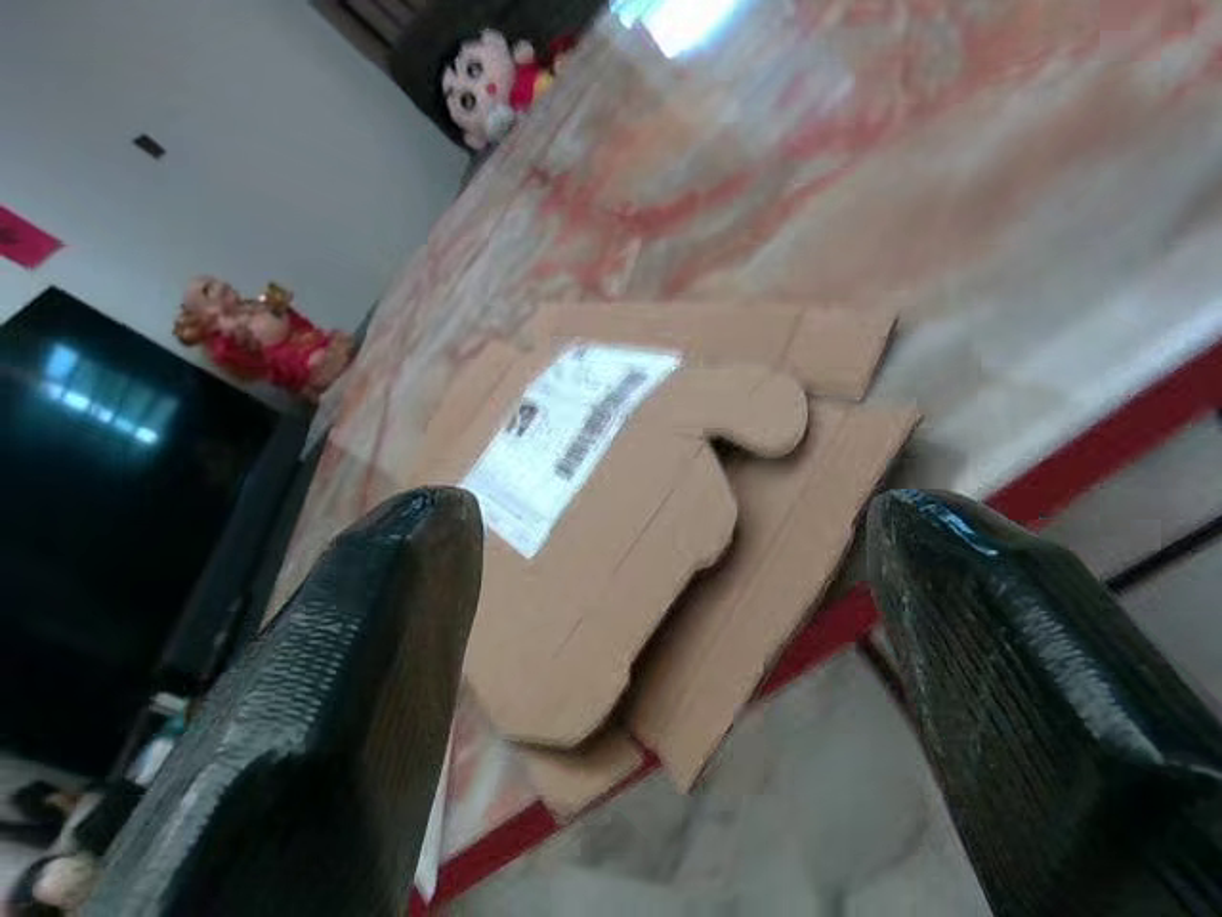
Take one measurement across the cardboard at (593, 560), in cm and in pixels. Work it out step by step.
True size ≈ 13.2 cm
Endpoints: (487, 713), (727, 368)
Size in the image = √((727 − 487)² + (713 − 368)²) = 420 px
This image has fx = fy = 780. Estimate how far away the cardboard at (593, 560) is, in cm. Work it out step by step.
Distance = focal length × true size / size in the image = 780 × 13.2 / 420 = 24.5 cm
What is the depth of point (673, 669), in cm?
20.2
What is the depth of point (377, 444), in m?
0.610
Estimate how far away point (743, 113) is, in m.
0.375
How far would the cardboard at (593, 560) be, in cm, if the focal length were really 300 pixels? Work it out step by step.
Distance = focal length × true size / size in the image = 300 × 13.2 / 420 = 9.4 cm
